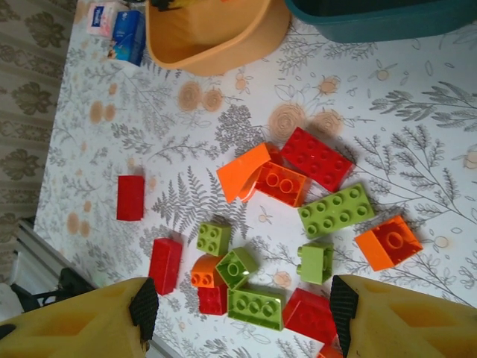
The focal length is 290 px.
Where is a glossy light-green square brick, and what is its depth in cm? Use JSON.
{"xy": [346, 208], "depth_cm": 25.8}
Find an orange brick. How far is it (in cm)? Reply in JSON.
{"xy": [204, 275], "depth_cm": 31.4}
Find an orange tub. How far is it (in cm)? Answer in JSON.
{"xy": [209, 37], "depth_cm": 36.3}
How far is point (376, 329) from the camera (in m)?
0.07
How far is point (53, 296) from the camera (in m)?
0.50
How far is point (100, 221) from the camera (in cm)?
47.4
